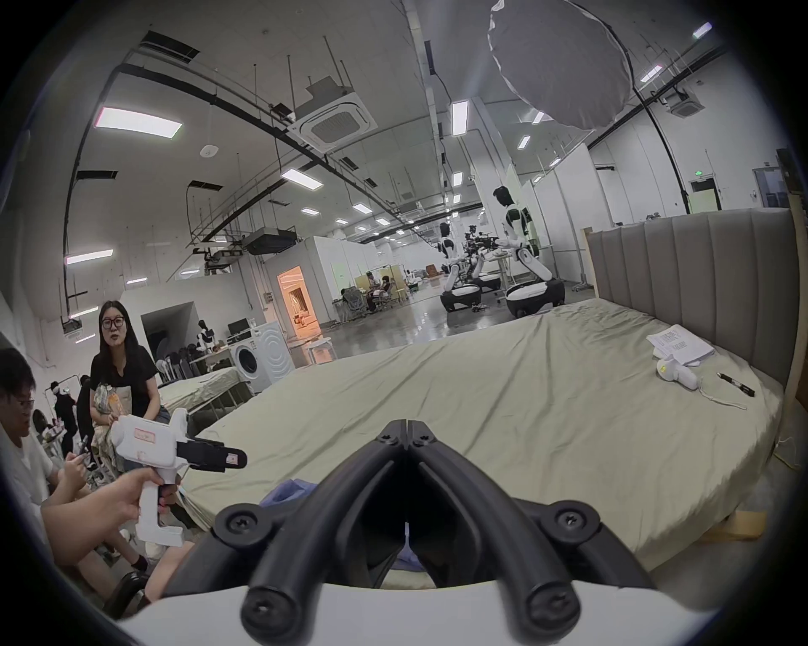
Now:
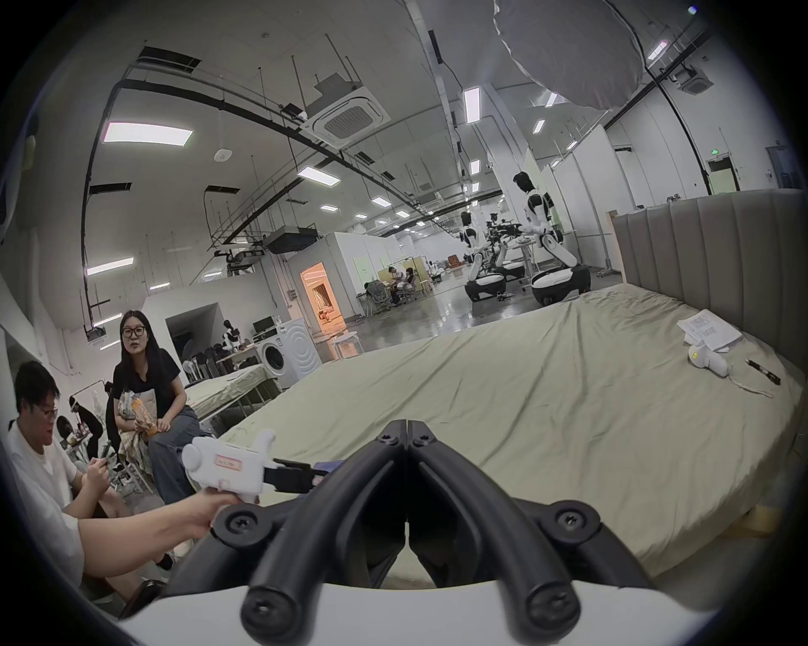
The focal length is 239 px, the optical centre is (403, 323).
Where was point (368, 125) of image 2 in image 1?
[354, 131]
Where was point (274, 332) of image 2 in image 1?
[248, 335]
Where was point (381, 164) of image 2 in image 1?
[365, 170]
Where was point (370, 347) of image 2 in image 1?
[344, 353]
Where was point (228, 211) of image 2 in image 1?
[210, 208]
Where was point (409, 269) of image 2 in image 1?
[386, 277]
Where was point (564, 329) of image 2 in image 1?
[533, 341]
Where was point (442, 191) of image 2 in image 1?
[423, 201]
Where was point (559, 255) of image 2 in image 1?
[534, 268]
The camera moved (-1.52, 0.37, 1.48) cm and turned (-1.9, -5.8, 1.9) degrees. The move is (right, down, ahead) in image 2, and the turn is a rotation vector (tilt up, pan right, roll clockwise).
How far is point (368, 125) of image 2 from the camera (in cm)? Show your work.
In image 1: (354, 131)
Lens distortion: too large to triangulate
Depth ≈ 283.1 cm
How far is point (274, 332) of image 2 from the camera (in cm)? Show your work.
In image 1: (248, 335)
Lens distortion: too large to triangulate
Depth ≈ 285.0 cm
